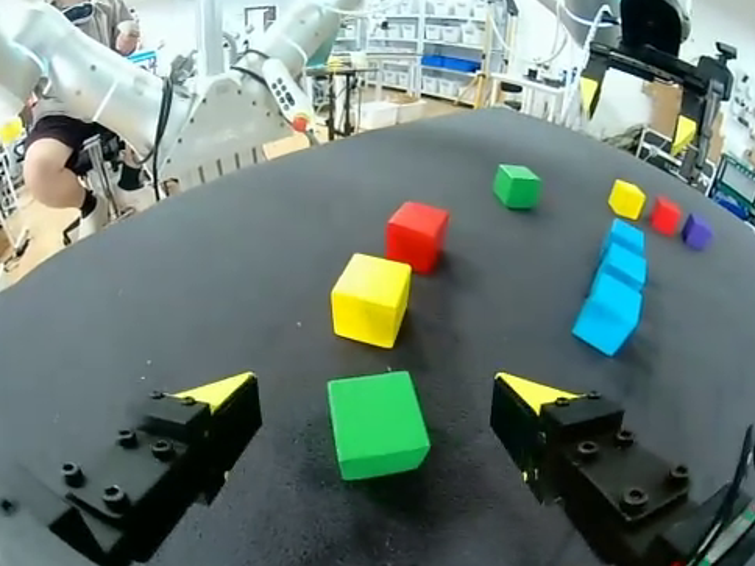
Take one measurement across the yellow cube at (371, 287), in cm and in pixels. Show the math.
Physical size ~ 4.1 cm
Edges: (358, 340), (379, 257)
Size in the image = sqrt((379 - 358)**2 + (340 - 257)**2) = 86 px
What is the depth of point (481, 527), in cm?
8.8
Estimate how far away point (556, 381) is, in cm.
14.1
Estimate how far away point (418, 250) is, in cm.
19.0
